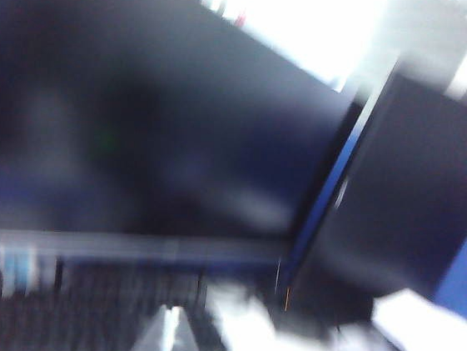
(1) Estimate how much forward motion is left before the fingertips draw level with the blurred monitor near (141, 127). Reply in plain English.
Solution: 35.8 centimetres.
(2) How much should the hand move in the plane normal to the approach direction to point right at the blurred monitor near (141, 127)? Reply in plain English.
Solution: The gripper should go 7.5 centimetres left and 10.7 centimetres down.
